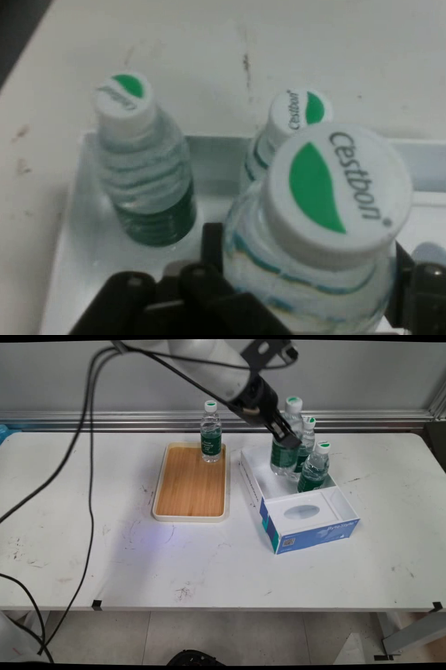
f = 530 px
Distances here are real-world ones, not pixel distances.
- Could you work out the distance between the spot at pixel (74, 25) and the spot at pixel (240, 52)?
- 0.170 metres.
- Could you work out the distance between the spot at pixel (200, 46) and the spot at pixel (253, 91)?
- 0.072 metres.
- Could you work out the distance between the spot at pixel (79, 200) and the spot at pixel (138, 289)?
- 0.269 metres.
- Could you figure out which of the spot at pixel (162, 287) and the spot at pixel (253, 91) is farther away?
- The spot at pixel (253, 91).
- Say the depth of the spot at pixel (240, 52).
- 0.514 metres.
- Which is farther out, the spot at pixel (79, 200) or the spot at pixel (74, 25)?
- The spot at pixel (74, 25).
